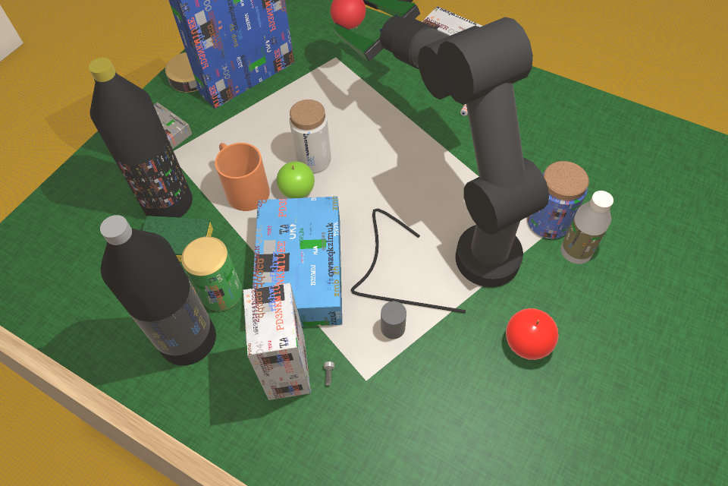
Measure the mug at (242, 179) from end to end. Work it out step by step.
Real size ≈ 11.6 cm
Edges: (234, 143), (250, 210)
Size in pixels = √((250 − 234)² + (210 − 143)²) = 69 px
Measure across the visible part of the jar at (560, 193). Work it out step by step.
Real size ≈ 13.0 cm
Edges: (545, 237), (572, 162)
Size in pixels = √((572 − 545)² + (237 − 162)²) = 80 px
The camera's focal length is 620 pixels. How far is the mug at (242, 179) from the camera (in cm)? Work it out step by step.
Depth = focal length × real size ÷ size in pixels = 620 × 11.6 ÷ 69 = 104.2 cm
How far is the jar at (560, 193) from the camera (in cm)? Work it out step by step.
Depth = focal length × real size ÷ size in pixels = 620 × 13.0 ÷ 80 = 100.8 cm
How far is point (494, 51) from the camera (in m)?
0.73
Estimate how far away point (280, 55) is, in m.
1.24
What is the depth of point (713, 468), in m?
0.83
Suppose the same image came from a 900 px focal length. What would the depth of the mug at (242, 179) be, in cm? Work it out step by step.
Depth = focal length × real size ÷ size in pixels = 900 × 11.6 ÷ 69 = 151.3 cm
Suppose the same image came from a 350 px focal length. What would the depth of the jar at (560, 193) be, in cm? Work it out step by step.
Depth = focal length × real size ÷ size in pixels = 350 × 13.0 ÷ 80 = 56.9 cm
